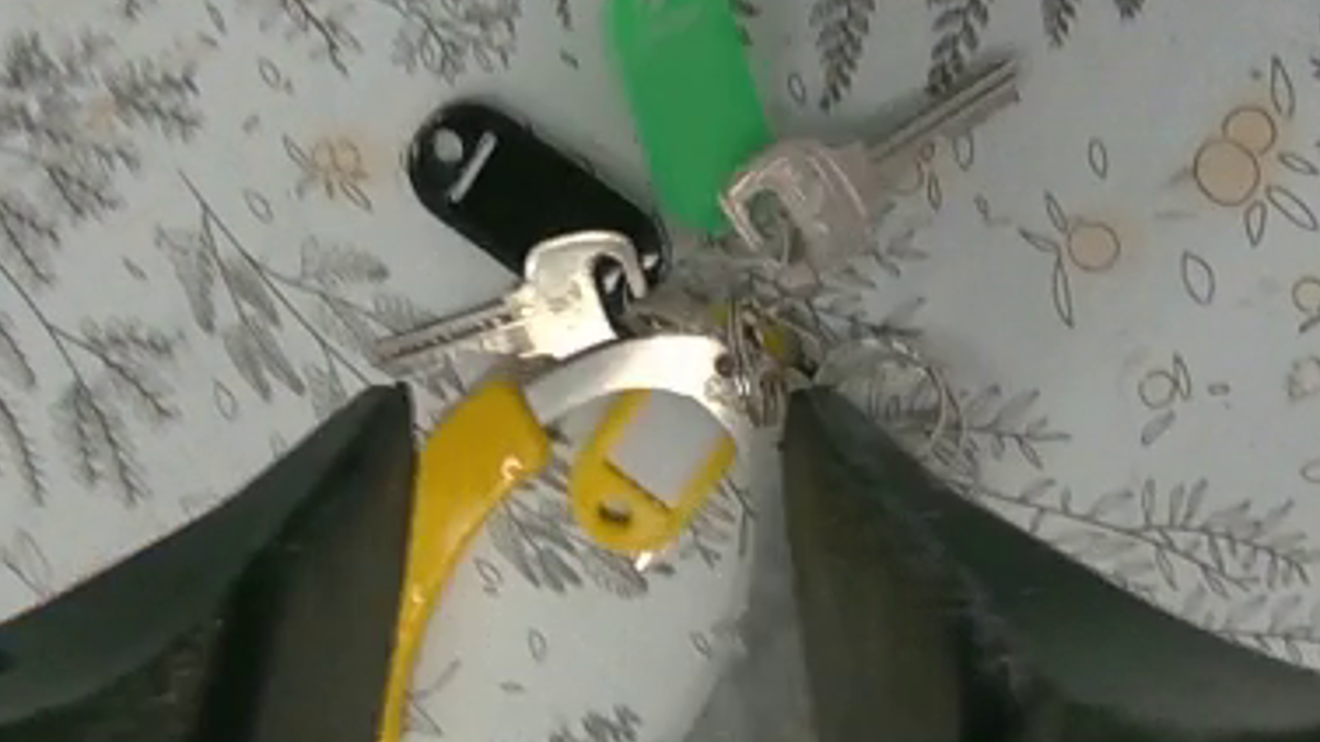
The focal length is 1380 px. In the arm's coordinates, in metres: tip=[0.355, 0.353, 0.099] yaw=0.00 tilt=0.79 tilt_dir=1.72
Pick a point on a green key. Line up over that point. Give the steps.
Green key: pixel (677, 43)
Going straight down, the gripper lands at: (685, 305)
Offset right in the image ≈ -0.002 m
Offset up in the image ≈ 0.044 m
Image right, in the arm's axes = (cos(yaw), sin(yaw)) = (cos(0.00), sin(0.00)) = (1.000, 0.000)
Image up, in the arm's axes = (-sin(yaw), cos(yaw)) = (0.000, 1.000)
Move = offset right × image right + offset up × image up = -0.002 × (1.000, 0.000) + 0.044 × (0.000, 1.000) = (-0.002, 0.044) m
Goal = tip + move = (0.355, 0.353) + (-0.002, 0.044) = (0.353, 0.397) m
Length of the move = √((-0.002)² + 0.044²) = 0.044 m
Lined up before moving (within 0.02 m)? 0.044 ≥ 0.02, so no
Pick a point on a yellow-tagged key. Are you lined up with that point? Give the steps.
Yellow-tagged key: pixel (614, 505)
Going straight down, the gripper lands at: (685, 305)
Offset right in the image ≈ -0.013 m
Offset up in the image ≈ -0.036 m
Image right, in the arm's axes = (cos(yaw), sin(yaw)) = (cos(0.00), sin(0.00)) = (1.000, 0.000)
Image up, in the arm's axes = (-sin(yaw), cos(yaw)) = (0.000, 1.000)
Move = offset right × image right + offset up × image up = -0.013 × (1.000, 0.000) + (-0.036) × (0.000, 1.000) = (-0.013, -0.036) m
Goal = tip + move = (0.355, 0.353) + (-0.013, -0.036) = (0.342, 0.317) m
Length of the move = √((-0.013)² + (-0.036)²) = 0.038 m
Lined up (within 0.02 m)? 0.038 ≥ 0.02, so no
